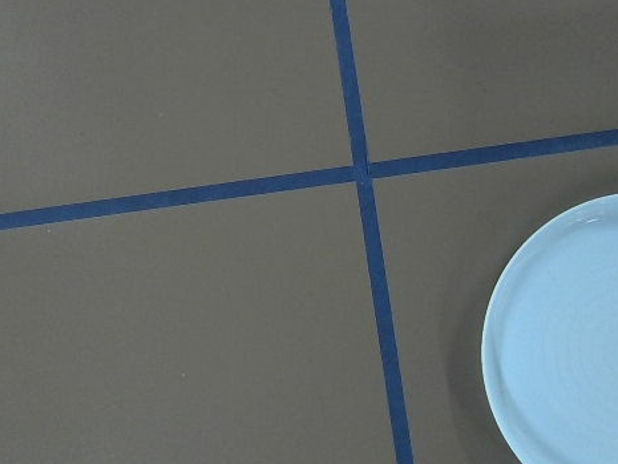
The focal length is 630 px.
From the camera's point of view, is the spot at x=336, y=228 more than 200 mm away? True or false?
True
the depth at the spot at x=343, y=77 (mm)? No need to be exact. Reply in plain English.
The distance between the lens and the spot at x=343, y=77 is 388 mm.
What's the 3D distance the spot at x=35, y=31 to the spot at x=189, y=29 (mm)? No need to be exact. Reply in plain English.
distance from the spot at x=35, y=31 to the spot at x=189, y=29 is roughly 99 mm
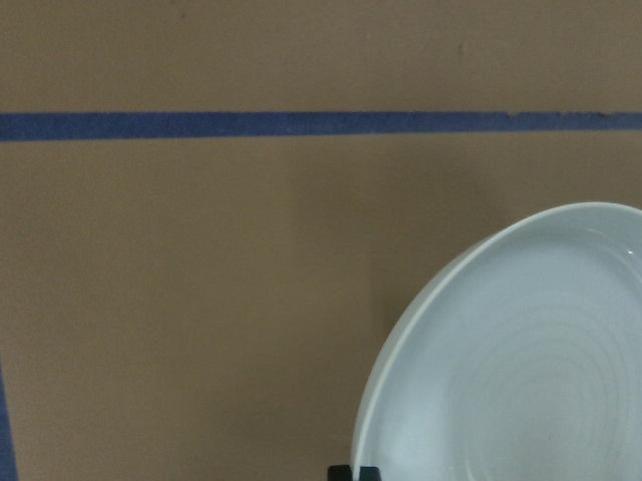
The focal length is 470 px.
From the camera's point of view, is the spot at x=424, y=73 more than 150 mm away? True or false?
True
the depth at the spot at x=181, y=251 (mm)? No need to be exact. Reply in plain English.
The distance between the lens and the spot at x=181, y=251 is 190 mm.
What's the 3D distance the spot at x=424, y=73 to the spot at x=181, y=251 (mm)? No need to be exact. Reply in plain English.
distance from the spot at x=424, y=73 to the spot at x=181, y=251 is roughly 133 mm
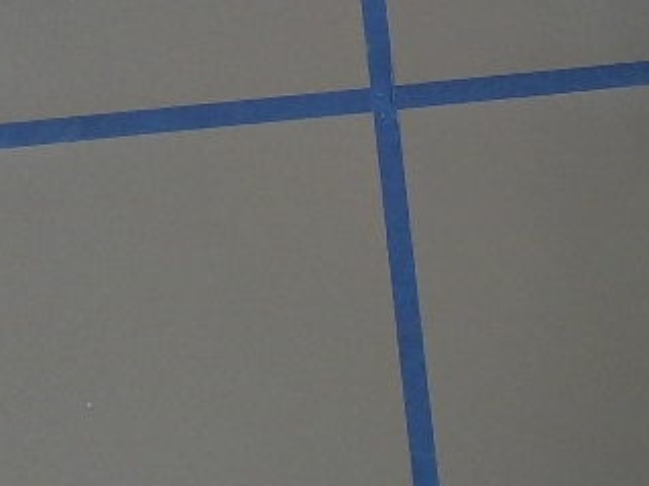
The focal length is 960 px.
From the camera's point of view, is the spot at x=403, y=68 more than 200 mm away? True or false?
True
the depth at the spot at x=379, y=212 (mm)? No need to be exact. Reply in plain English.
The distance between the lens and the spot at x=379, y=212 is 375 mm.
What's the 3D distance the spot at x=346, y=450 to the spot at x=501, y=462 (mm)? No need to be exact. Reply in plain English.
distance from the spot at x=346, y=450 to the spot at x=501, y=462 is roughly 60 mm
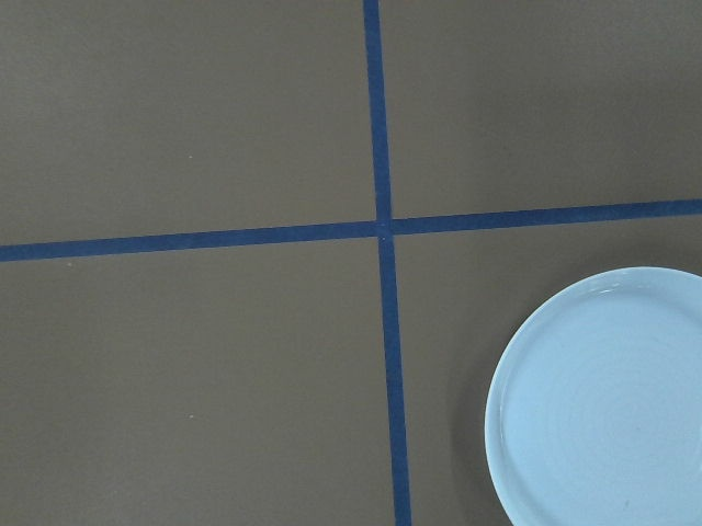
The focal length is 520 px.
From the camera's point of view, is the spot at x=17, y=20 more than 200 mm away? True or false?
True
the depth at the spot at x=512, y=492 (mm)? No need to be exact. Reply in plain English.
The distance between the lens and the spot at x=512, y=492 is 305 mm.
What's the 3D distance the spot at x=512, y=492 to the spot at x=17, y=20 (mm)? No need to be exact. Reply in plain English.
distance from the spot at x=512, y=492 to the spot at x=17, y=20 is roughly 429 mm
